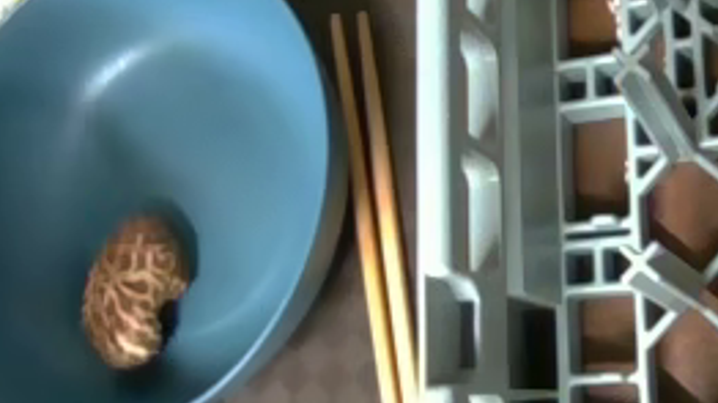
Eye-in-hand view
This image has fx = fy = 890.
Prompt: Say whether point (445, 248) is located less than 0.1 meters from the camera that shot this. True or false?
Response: false

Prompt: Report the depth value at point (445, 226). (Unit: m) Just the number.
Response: 0.240

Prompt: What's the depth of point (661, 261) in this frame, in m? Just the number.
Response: 0.274

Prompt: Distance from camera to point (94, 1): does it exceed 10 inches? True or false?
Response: true

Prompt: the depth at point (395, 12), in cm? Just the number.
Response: 37.7

